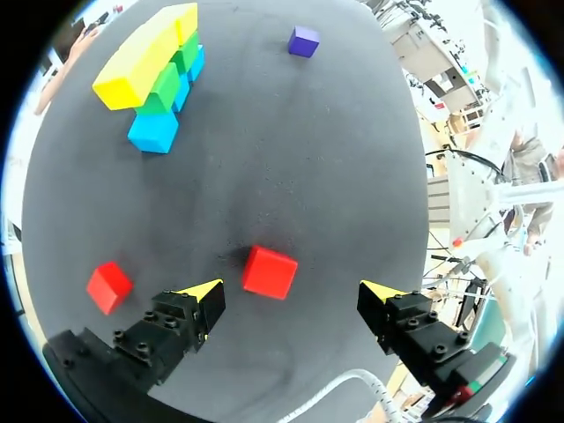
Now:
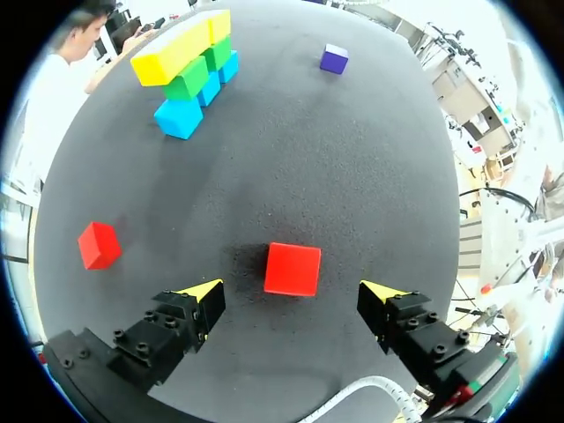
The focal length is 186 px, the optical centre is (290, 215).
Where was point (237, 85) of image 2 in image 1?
[207, 82]
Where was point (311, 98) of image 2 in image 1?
[285, 89]
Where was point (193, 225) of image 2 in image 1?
[197, 239]
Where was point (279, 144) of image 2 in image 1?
[263, 144]
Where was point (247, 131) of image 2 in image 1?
[228, 135]
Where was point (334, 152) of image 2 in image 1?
[314, 145]
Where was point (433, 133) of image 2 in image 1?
[401, 110]
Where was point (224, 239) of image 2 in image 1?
[230, 246]
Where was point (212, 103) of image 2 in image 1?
[185, 107]
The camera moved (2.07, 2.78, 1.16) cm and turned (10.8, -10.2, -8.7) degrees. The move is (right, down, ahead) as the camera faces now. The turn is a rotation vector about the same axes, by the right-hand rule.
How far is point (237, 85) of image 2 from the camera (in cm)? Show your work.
Same point in image 1: (207, 82)
Lens distortion: too large to triangulate
Estimated depth: about 15.9 cm
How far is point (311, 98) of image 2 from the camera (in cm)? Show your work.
Same point in image 1: (285, 89)
Lens distortion: too large to triangulate
Estimated depth: about 16.8 cm
